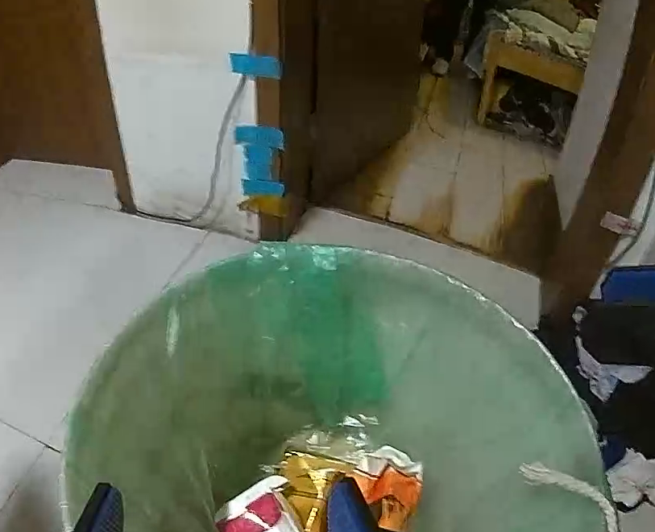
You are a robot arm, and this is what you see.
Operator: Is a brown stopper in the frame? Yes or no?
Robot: No
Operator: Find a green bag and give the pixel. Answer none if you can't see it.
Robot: <466, 392>
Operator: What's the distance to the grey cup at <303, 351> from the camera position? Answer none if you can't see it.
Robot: none
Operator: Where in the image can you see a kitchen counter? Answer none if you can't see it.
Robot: none
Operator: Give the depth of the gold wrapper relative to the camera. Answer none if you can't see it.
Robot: 11.9in
